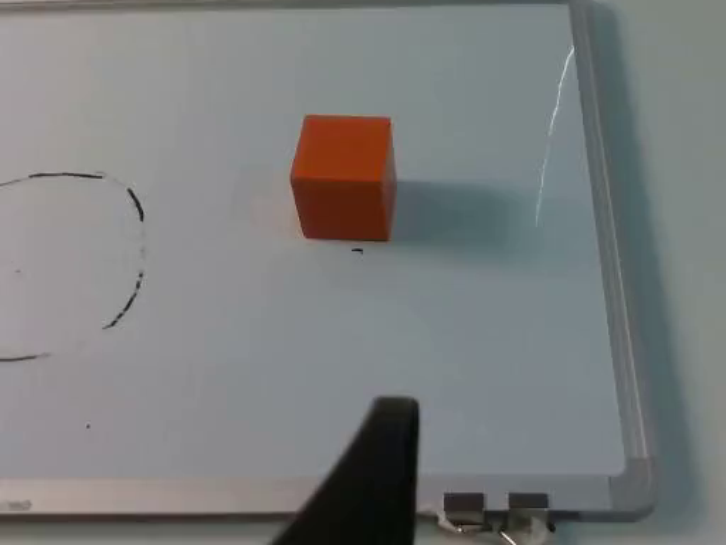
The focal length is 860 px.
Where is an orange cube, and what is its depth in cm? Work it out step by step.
Location: (342, 175)
Endpoints: (343, 117), (343, 239)
Size in pixels = 239 - 117 = 122 px
Physical size ≈ 6.7 cm
Distance = focal length · physical size / size in pixels = 860 · 6.7 / 122 = 47.2 cm
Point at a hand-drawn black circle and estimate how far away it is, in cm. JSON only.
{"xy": [131, 257], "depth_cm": 48.4}
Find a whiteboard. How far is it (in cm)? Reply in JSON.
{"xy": [149, 119], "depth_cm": 56.0}
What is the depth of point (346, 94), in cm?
57.0
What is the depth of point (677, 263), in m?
0.477
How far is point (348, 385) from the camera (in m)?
0.429
